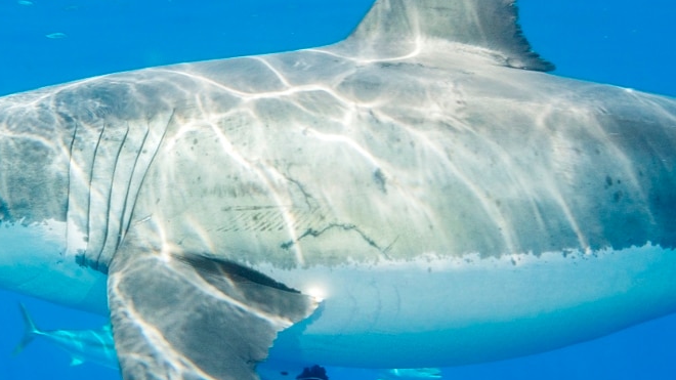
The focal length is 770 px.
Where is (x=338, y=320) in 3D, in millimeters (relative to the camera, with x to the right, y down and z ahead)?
(0, 663, 3905)

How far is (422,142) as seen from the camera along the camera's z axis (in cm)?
416

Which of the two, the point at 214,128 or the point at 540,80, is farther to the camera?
the point at 540,80

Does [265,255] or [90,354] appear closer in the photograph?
[265,255]

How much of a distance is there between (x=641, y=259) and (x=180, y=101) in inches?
107

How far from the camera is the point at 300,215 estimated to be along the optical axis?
3.86 meters

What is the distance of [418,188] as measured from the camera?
400cm

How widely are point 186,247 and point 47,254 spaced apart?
2.78 ft

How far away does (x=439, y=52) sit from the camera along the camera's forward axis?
512 centimetres

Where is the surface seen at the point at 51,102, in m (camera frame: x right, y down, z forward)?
(-1.72, -0.52, 4.55)

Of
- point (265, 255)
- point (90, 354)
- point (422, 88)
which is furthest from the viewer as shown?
point (90, 354)

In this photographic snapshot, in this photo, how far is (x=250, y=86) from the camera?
4504 mm

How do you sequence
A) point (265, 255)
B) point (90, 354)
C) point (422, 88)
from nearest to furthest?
point (265, 255) < point (422, 88) < point (90, 354)

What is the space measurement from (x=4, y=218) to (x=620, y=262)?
3.34 meters

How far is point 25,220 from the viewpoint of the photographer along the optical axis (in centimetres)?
403

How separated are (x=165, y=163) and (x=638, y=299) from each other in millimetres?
2786

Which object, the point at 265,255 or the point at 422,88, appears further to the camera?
the point at 422,88

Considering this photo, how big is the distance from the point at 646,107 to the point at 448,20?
1.38 m

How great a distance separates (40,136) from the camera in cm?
429

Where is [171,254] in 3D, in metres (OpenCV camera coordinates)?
(-0.83, 0.32, 3.78)

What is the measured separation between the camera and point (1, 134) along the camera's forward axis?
4.32 meters

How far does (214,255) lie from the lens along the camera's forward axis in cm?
380

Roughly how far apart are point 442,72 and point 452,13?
69 centimetres
